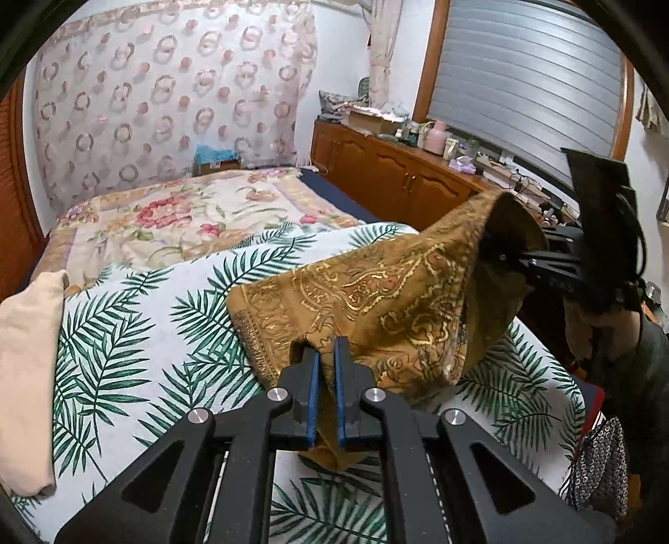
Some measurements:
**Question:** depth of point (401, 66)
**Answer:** About 1466 millimeters.

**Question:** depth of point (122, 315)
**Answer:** About 203 millimeters.

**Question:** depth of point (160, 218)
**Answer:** About 822 millimeters.

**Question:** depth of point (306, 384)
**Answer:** About 84 millimeters.

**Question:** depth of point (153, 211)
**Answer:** About 853 millimeters.

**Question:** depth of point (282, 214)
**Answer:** About 957 millimeters.

